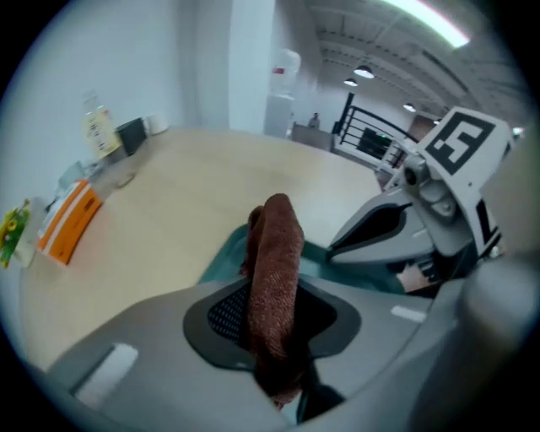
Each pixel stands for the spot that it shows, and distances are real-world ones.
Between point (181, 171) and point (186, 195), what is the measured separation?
0.084m

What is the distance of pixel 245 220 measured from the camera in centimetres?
17.0

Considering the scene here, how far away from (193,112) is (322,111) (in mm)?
3477

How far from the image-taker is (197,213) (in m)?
0.169

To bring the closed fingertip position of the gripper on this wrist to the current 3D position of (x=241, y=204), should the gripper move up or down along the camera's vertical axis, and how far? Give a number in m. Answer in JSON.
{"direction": "up", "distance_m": 0.067}

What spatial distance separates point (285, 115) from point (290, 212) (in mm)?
1455

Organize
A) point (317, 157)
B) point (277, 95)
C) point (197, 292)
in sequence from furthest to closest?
point (277, 95) > point (317, 157) > point (197, 292)

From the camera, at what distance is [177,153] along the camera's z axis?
0.914 ft

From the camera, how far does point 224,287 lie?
0.077 meters

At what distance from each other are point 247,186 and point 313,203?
0.115 m

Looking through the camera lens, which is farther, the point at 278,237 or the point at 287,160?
the point at 287,160

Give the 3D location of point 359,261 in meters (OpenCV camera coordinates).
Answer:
(0.081, 0.044, 0.098)

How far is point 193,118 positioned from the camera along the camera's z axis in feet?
2.192

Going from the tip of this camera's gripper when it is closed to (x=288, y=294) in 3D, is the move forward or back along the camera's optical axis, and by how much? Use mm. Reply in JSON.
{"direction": "back", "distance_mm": 33}

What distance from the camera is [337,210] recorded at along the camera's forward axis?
7.86 inches

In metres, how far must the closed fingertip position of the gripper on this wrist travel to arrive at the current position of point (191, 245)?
0.109

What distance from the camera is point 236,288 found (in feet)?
0.263

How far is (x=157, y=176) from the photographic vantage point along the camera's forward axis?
215mm

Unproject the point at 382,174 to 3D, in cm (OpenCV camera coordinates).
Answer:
(241.3, -83.9, 212.6)

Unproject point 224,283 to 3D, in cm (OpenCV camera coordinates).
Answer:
(-3.3, 5.1, 8.3)

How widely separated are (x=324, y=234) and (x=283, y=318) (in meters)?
0.125

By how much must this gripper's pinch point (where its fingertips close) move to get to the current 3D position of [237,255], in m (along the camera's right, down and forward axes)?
(-0.044, -0.006, 0.026)

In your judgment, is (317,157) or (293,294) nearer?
(293,294)

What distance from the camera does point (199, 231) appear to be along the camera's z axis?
5.98 inches

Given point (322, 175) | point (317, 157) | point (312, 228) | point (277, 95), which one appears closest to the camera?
point (312, 228)

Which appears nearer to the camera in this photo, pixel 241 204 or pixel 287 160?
pixel 241 204

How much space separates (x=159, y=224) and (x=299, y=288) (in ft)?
0.637
